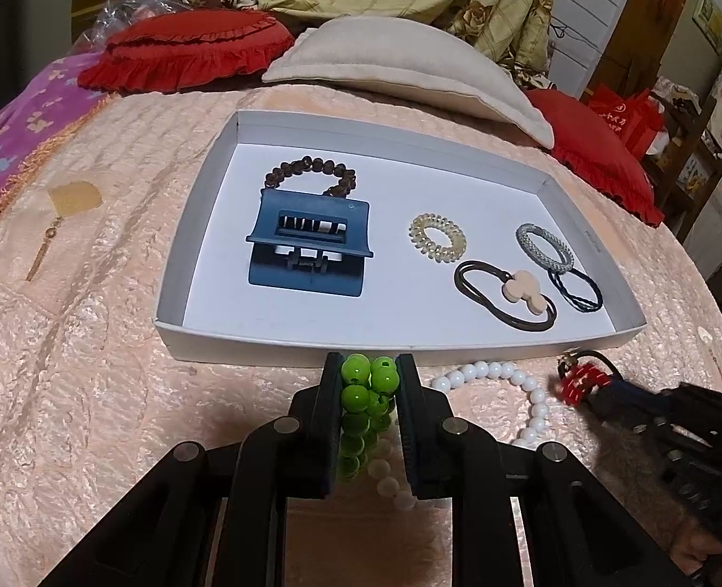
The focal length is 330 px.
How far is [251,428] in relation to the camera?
0.425 feet

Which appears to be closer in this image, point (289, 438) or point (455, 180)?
point (289, 438)

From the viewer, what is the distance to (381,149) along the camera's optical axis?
0.916ft

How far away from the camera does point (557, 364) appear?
0.621 ft

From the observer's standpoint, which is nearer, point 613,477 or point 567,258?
point 613,477

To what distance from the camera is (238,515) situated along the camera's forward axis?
51 millimetres

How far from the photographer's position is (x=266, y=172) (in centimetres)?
23.7

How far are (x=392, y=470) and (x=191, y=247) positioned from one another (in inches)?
6.05

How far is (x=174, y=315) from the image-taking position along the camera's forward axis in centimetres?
13.8

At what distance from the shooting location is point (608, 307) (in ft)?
0.79

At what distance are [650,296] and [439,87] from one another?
38.0 centimetres

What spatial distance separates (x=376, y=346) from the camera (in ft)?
0.45

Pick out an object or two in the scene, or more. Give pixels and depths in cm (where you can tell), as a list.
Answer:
- dark hair tie (577, 287)
- peach quilted bedspread (79, 365)
- white tray (319, 349)
- beige charm (511, 293): 21.0 cm
- card (77, 197)
- green bead bracelet (364, 399)

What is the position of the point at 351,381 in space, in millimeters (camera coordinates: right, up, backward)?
(-3, -30, -109)

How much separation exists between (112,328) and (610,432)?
308 mm

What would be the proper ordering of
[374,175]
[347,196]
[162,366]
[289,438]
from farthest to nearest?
[374,175]
[347,196]
[162,366]
[289,438]

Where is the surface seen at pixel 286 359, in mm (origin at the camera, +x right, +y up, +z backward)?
(-33, -30, -142)

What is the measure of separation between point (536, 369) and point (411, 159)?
21.4cm
